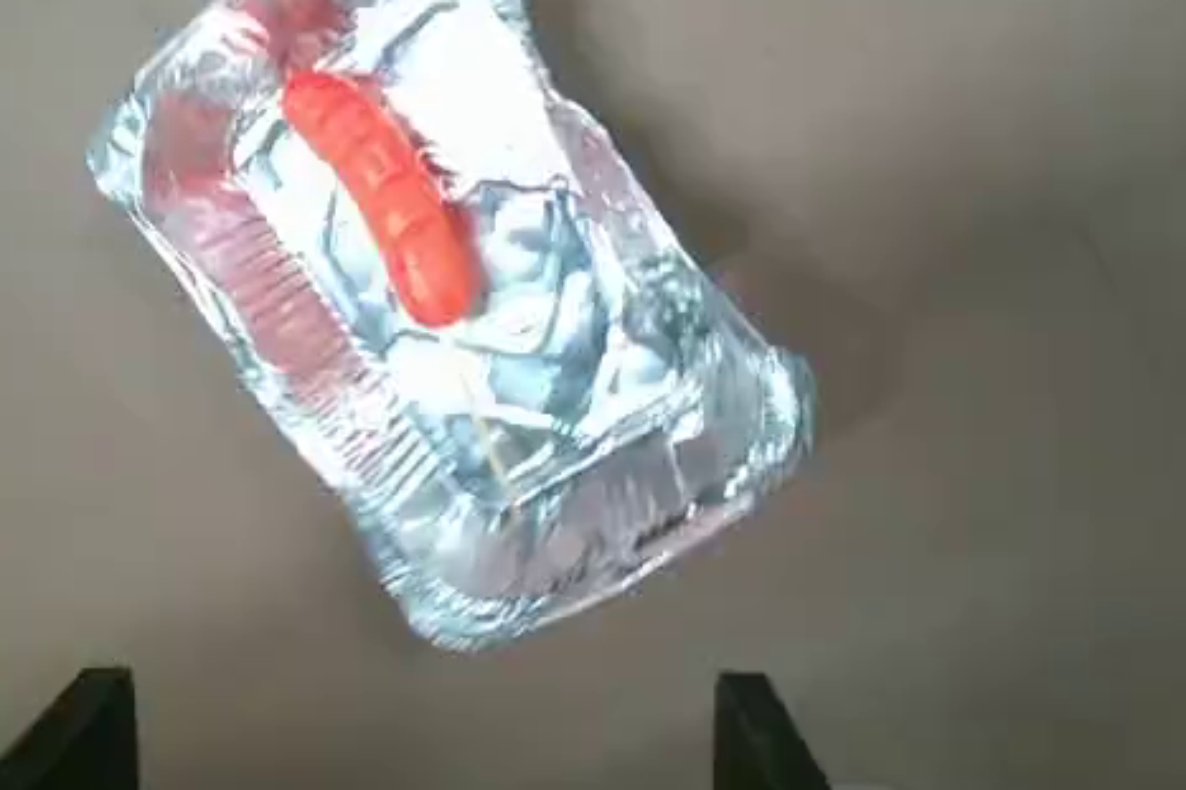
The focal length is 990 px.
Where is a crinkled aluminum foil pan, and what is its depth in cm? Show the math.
Pixel: (557, 509)
Opposite edges: (258, 399), (614, 146)
Size in the image = sqrt((614 - 258)**2 + (399 - 146)**2) = 437 px
Actual size ~ 14.5 cm
Distance from the camera = focal length * actual size / size in the image = 990 * 14.5 / 437 = 32.8 cm
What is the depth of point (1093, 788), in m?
0.370
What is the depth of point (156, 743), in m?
0.443
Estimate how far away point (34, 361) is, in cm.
40.0
